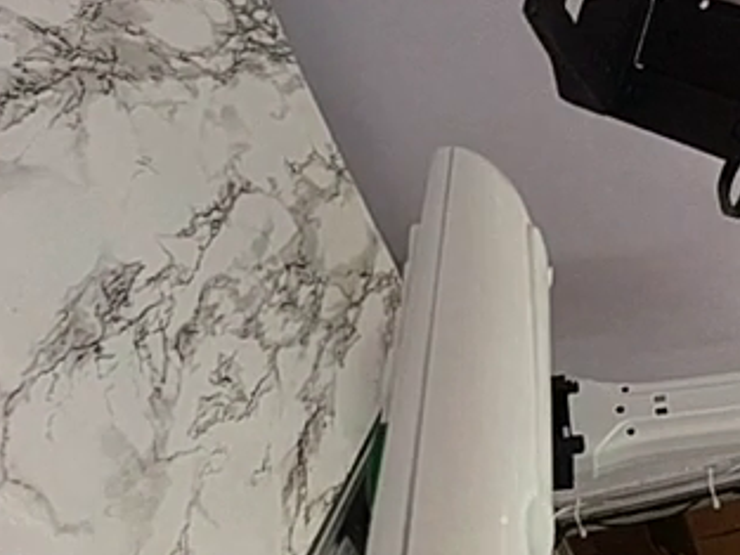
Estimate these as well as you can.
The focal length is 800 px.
How distant is the spot at (670, 487) from the spot at (625, 74)? Report lengths in centimetres. Answer in JSON. Answer: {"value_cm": 65.1}
Tell me the distance from the viewpoint to the spot at (670, 487). Report lengths in centimetres. Answer in JSON. Answer: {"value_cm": 78.8}
what depth is the spot at (436, 383) at
Report lengths in centimetres. Answer in JSON. Answer: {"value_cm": 9.3}
